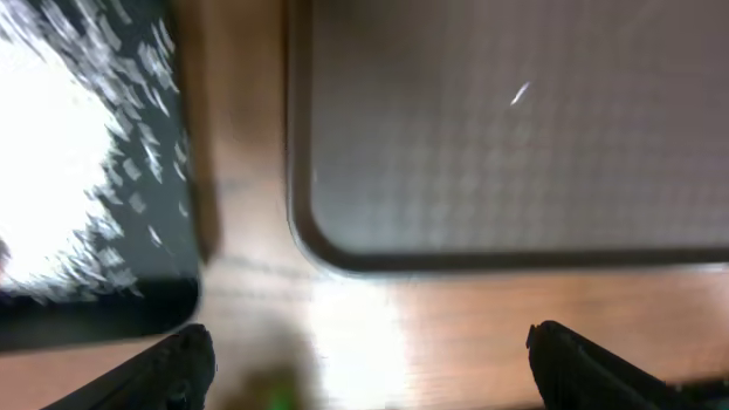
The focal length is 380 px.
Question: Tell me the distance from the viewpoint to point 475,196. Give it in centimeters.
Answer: Approx. 25.6 cm

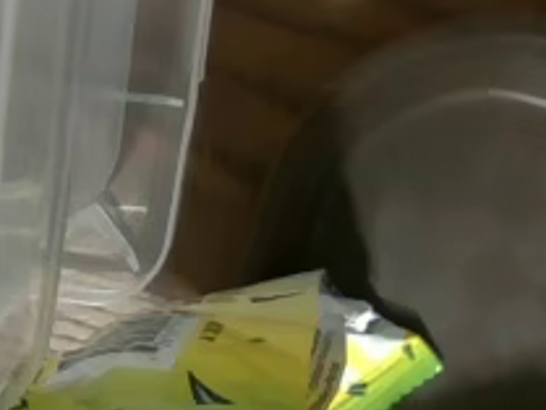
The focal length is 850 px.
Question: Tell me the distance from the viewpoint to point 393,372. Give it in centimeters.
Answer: Approx. 19.0 cm

